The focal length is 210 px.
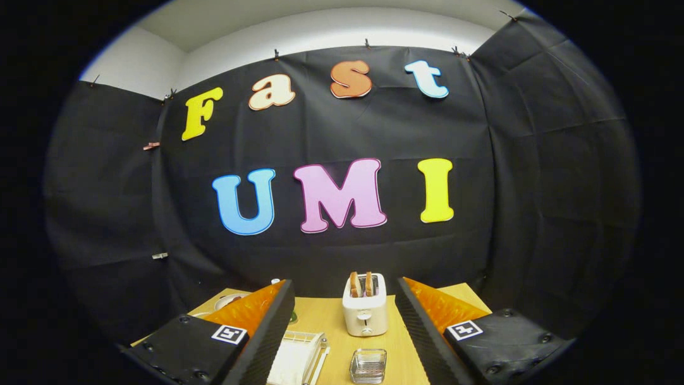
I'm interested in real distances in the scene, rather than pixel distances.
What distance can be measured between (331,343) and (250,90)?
1.230 meters

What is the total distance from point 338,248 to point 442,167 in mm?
580

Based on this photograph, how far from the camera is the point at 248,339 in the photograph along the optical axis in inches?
2.37

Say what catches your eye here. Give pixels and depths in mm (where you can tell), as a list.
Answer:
- white wire dish rack [299,361]
- white two-slot toaster [365,309]: 446 mm
- worktop [401,376]
- small square wire mesh basket [368,366]

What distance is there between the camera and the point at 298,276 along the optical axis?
0.809 metres

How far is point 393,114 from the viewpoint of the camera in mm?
801

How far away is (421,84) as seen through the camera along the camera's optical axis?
798 millimetres

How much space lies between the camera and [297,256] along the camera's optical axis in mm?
809

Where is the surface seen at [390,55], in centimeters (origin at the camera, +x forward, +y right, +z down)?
(80.4, 24.1, -79.9)

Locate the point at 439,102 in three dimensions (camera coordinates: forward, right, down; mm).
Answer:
(794, 446, -485)

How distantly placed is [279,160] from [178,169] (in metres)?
0.609

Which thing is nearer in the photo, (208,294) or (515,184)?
(515,184)

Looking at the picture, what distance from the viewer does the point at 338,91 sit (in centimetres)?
81.3

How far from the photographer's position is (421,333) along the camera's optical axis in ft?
0.241

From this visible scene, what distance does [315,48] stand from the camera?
843 mm

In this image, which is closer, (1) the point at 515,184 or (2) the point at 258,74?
(1) the point at 515,184

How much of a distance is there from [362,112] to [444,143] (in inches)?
15.08
